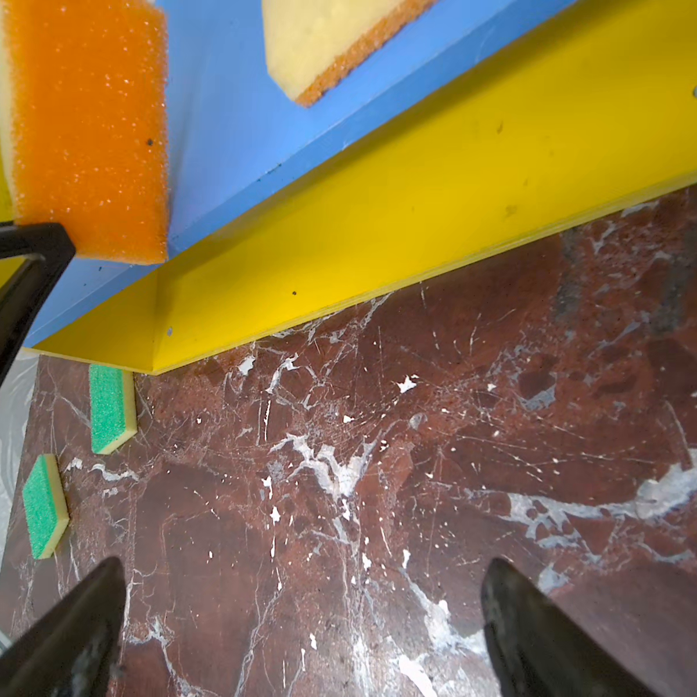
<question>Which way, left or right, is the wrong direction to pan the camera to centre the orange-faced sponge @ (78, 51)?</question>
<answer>right</answer>
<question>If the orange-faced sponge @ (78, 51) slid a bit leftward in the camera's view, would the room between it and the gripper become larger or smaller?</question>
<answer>larger</answer>
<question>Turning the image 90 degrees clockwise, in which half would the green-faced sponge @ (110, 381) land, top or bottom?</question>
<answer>top</answer>
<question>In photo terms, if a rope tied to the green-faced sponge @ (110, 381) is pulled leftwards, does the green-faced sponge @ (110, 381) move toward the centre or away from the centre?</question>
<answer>away from the centre</answer>
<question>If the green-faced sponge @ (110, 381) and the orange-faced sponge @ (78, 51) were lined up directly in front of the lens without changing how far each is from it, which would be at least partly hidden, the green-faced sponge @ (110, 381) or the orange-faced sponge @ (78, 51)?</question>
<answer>the green-faced sponge</answer>
